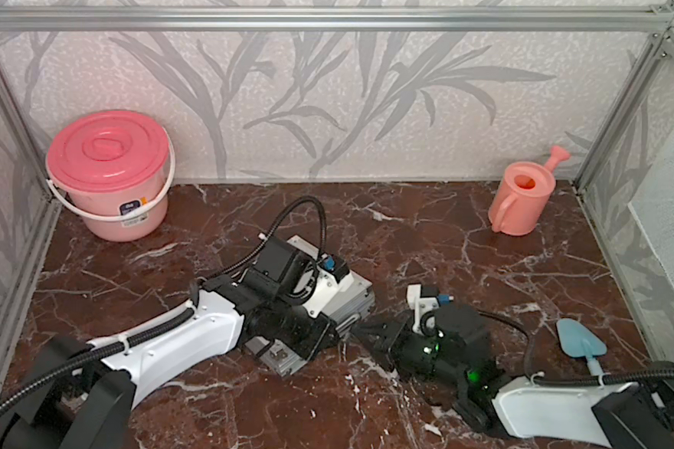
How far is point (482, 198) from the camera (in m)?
1.213
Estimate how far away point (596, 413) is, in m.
0.499
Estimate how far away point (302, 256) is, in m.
0.732
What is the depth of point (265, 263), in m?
0.718
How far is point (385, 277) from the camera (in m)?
1.082
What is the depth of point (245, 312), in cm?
63.2
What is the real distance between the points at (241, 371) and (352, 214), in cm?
41.2
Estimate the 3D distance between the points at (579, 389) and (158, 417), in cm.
62.1
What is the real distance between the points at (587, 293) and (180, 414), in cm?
77.4
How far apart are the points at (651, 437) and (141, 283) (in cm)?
84.6
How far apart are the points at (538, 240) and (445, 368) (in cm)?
51.4
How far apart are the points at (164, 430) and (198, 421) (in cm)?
5.5
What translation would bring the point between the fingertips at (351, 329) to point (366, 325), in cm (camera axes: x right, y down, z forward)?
2.0, -1.0, -1.9
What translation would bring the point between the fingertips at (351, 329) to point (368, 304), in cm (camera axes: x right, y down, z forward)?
3.2, -3.4, 5.0
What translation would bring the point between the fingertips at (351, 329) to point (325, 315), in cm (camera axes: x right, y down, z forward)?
-4.7, -3.5, -8.3
